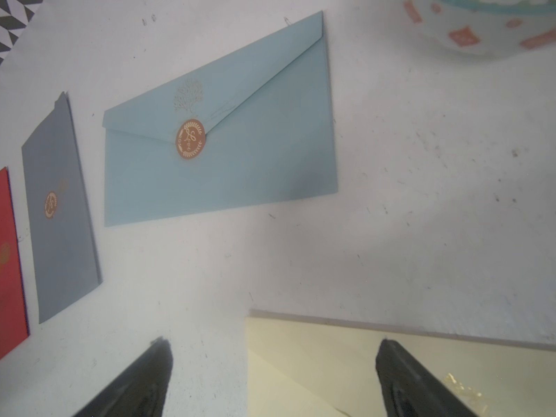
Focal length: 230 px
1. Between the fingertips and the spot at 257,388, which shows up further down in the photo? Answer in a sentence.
In the photo, the spot at 257,388 appears further down.
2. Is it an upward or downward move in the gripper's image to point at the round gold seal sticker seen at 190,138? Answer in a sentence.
Aiming the end effector at the round gold seal sticker seen at 190,138 requires, in the camera image, a move up.
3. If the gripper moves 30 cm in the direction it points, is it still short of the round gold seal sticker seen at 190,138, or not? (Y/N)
N
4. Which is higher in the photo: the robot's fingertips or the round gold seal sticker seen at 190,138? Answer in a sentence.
The round gold seal sticker seen at 190,138 is higher in the photo.
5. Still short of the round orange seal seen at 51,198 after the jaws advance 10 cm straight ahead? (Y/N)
Y
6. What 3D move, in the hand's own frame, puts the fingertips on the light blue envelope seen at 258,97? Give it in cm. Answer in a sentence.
In the end effector's frame, the offset from the fingertips to the light blue envelope seen at 258,97 is 0.3 cm to the left, 8.5 cm up and 11.5 cm forward.
